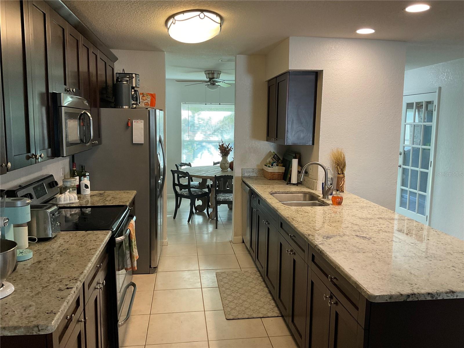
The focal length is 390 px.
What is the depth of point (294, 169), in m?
4.422
